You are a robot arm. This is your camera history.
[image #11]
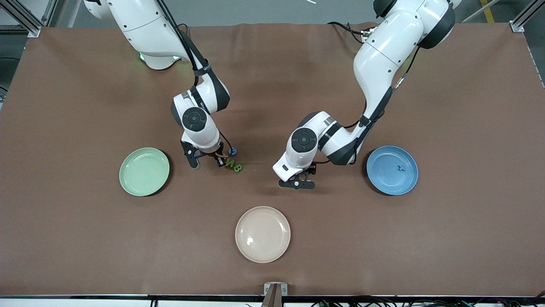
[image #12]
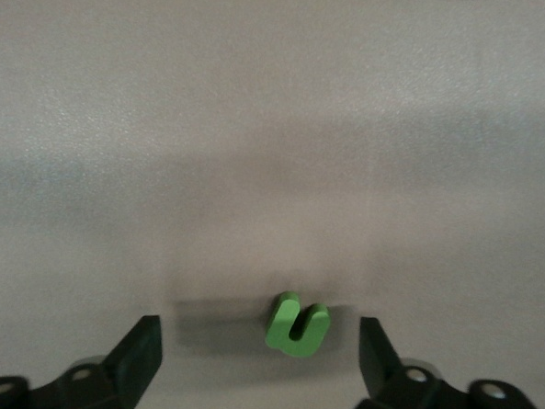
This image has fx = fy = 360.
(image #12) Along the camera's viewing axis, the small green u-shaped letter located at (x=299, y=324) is 16 cm out.
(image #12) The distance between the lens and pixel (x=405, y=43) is 14 cm.
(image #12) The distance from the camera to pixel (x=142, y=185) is 15 cm.
